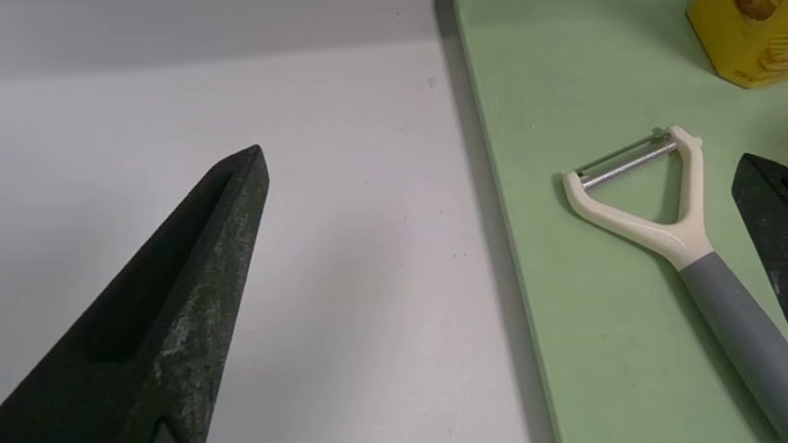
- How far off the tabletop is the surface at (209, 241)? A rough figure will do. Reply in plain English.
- The surface at (209, 241) is 15 cm above the tabletop.
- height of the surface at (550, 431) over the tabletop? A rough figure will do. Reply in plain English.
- Relative to the tabletop, the height of the surface at (550, 431) is 0 cm.
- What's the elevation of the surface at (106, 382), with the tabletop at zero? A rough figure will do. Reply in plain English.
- Relative to the tabletop, the height of the surface at (106, 382) is 17 cm.
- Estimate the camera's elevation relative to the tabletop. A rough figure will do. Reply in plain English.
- The lens's height over the tabletop is 24 cm.
